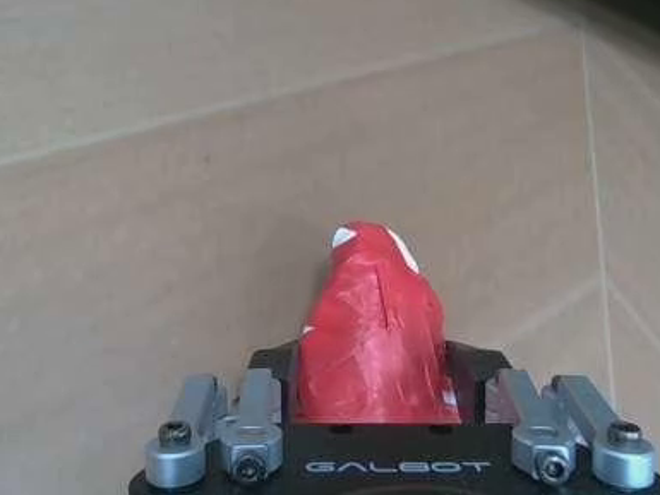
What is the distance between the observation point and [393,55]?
329 mm

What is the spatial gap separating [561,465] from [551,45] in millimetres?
314

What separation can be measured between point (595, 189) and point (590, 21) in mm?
143

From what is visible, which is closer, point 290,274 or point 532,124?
point 290,274

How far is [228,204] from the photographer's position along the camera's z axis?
25.3 centimetres

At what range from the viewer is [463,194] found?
29.8cm

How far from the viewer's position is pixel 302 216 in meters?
0.262

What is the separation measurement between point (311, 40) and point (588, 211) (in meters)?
0.156

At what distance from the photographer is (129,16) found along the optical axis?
28.2cm

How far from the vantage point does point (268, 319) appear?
235mm

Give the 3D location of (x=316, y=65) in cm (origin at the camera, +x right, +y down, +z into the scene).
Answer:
(-0.6, -8.4, 30.7)

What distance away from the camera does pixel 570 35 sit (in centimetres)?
39.5

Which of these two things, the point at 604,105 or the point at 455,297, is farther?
the point at 604,105

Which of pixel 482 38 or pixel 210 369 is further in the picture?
pixel 482 38

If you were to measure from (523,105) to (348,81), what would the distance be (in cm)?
9.9

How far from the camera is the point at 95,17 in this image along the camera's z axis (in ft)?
0.901

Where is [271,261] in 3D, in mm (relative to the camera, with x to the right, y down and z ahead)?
(-21, 5, 248)

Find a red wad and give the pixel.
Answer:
[372, 346]
